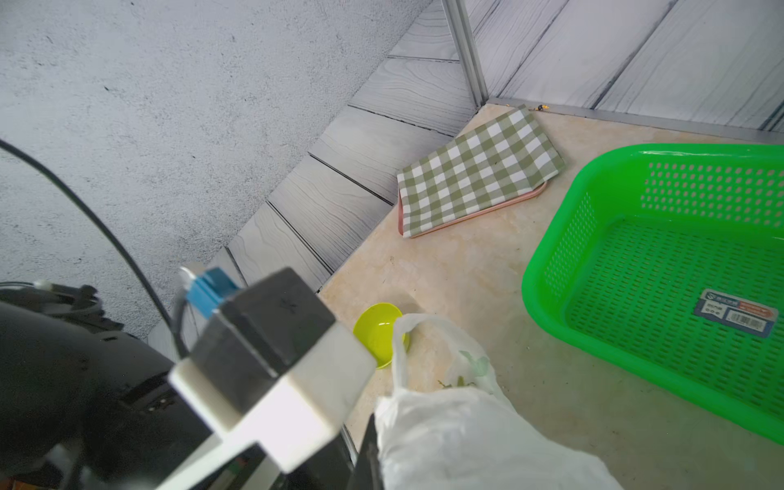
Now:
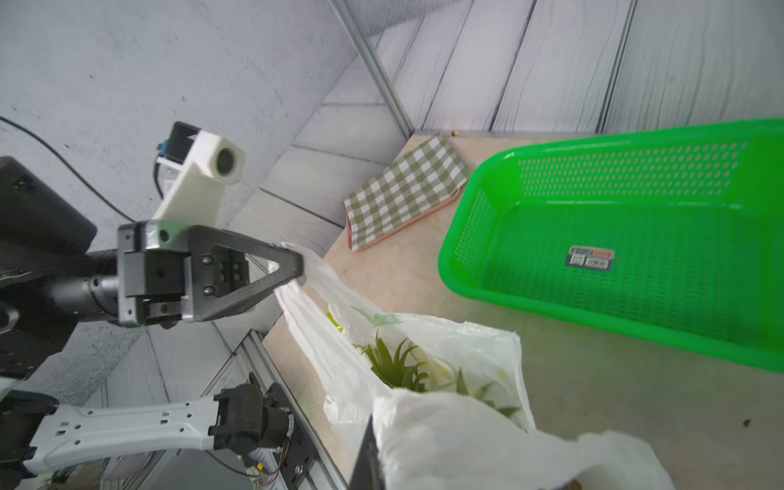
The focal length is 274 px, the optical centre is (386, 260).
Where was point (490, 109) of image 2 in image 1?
[601, 81]
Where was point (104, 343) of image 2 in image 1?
[145, 302]
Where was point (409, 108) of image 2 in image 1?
[487, 69]
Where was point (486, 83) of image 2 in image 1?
[607, 45]
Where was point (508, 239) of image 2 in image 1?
[610, 261]
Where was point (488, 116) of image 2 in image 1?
[595, 91]
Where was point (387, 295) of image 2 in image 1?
[441, 297]
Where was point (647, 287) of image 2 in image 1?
out of view
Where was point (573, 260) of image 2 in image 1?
[708, 309]
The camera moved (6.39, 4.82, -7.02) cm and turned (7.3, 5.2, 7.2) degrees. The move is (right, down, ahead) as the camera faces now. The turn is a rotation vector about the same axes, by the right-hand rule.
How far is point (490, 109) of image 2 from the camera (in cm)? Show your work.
Match in image 1: (601, 81)
Lens distortion: small, but non-square pixels can throw off triangulation
Depth ≈ 62.8 cm
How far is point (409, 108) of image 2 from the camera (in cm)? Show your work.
Match in image 1: (487, 69)
Lens distortion: small, but non-square pixels can throw off triangulation
Depth ≈ 79.1 cm
